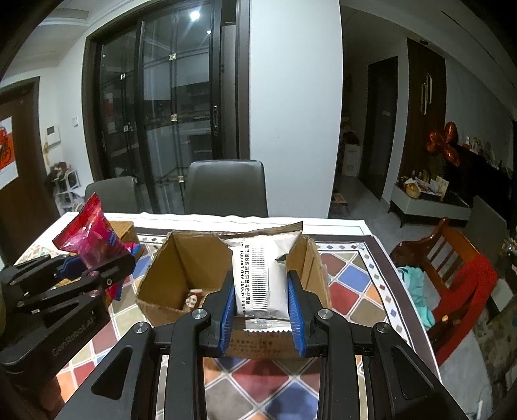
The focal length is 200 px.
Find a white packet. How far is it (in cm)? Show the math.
Pixel: (259, 274)
Edge pixels: (260, 234), (268, 318)
Size in pixels = √((268 - 260)² + (318 - 234)²) = 84 px
Actual size ≈ 4.4 cm
Depth = focal length · actual size / size in pixels = 200 · 4.4 / 84 = 10.5 cm
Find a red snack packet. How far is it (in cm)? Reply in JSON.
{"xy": [90, 236], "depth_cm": 10.9}
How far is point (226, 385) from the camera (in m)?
0.23
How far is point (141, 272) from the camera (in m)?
0.42
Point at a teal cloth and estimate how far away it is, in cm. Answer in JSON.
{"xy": [412, 274], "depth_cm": 55.9}
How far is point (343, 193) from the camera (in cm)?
262.2
